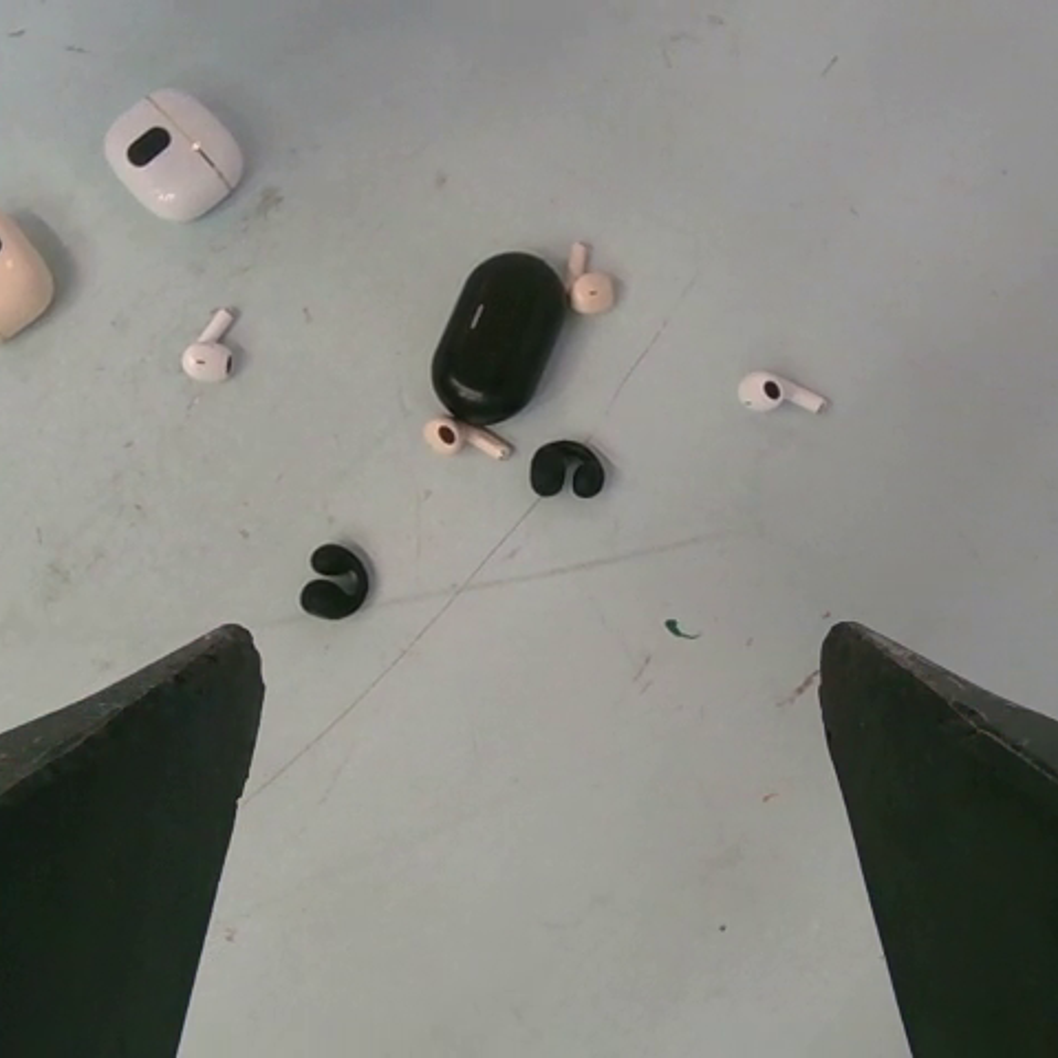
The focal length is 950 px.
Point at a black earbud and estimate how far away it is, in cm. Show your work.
Location: (567, 452)
Edges: (532, 469), (605, 469)
Span in pixels = 605 - 532 = 73 px
Physical span ≈ 2.6 cm
Depth = focal length * physical span / span in pixels = 950 * 2.6 / 73 = 33.8 cm
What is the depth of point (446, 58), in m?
0.399
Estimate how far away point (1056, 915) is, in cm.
8.1
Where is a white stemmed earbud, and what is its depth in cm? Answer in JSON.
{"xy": [210, 358], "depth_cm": 35.8}
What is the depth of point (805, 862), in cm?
30.9
